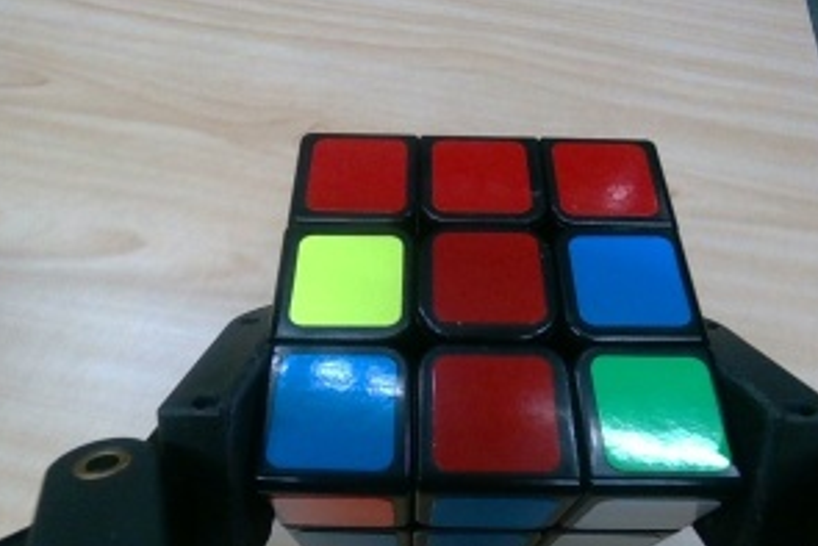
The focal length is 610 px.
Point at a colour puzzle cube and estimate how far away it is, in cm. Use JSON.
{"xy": [494, 425], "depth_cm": 6.7}
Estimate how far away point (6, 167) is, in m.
0.198
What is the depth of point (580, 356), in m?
0.071
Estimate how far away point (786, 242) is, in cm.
19.4
